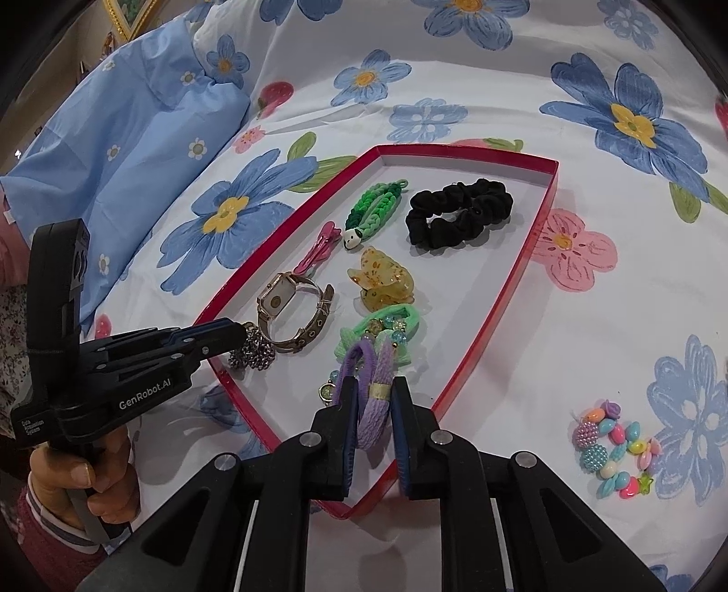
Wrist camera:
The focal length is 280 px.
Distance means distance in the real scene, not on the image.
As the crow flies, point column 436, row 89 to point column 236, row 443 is 0.478 m.
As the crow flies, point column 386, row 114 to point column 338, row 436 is 0.413 m.
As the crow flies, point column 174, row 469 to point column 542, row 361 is 0.258 m.
